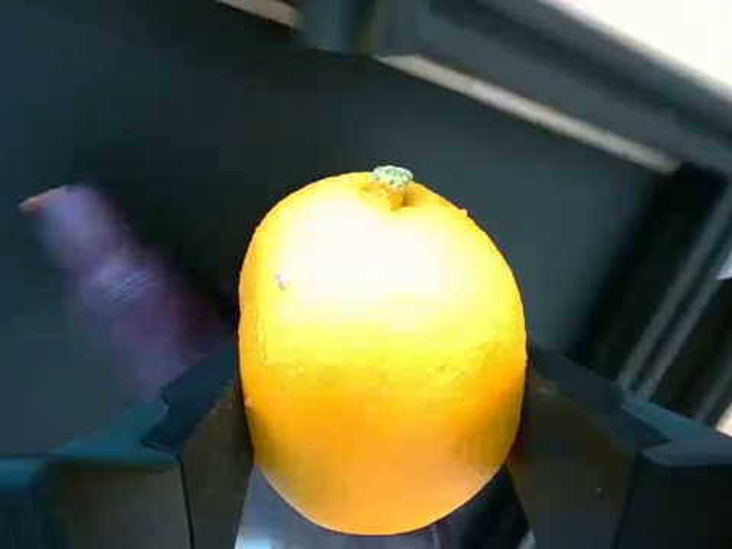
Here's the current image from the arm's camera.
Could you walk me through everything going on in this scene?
A bright yellow-orange fruit with a short greenish stem sits between the dark fingers of a gripper. Behind it is a dark surface with a blurry purple object lying to the left. Dark edges and a bright white area show toward the upper right.
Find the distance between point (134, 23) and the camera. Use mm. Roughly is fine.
105 mm.
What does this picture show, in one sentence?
It shows a close view of a yellow-orange fruit between a gripper's dark fingers, with a blurry purple object in the background.
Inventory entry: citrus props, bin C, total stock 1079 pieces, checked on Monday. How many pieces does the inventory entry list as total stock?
The entry lists a total stock of 1079 pieces.
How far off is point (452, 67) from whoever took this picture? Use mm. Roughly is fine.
117 mm.
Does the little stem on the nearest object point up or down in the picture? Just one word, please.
Up
